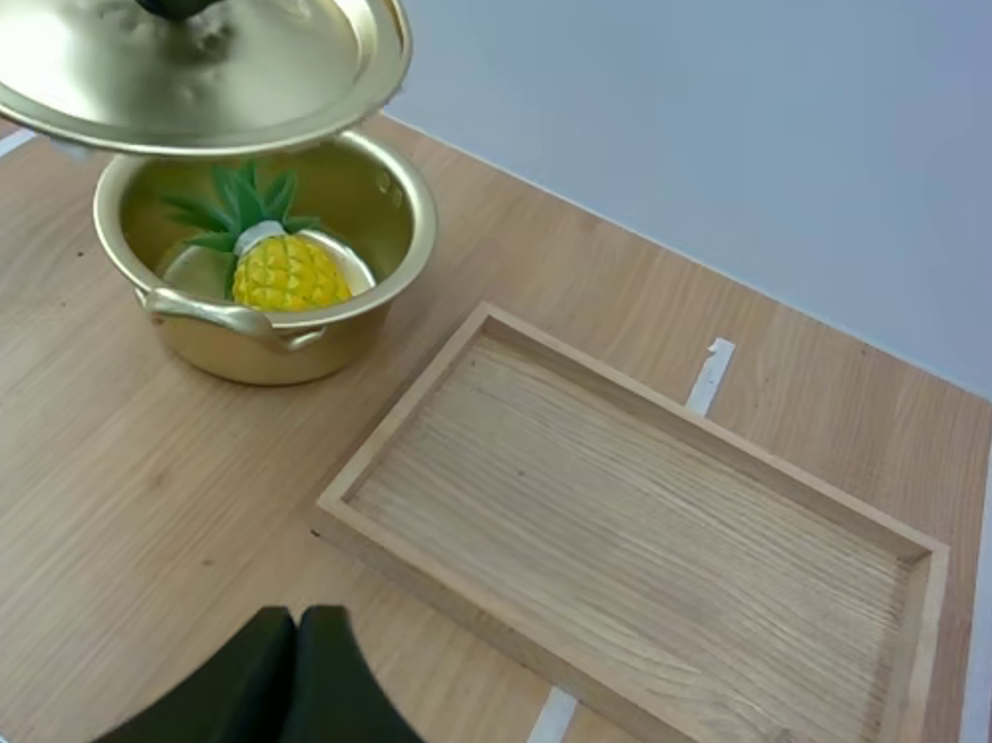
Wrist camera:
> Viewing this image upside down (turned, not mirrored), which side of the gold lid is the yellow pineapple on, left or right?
left
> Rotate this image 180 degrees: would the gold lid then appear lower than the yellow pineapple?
yes
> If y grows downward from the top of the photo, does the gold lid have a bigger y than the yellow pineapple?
no
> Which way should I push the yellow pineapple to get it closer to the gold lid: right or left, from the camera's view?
left
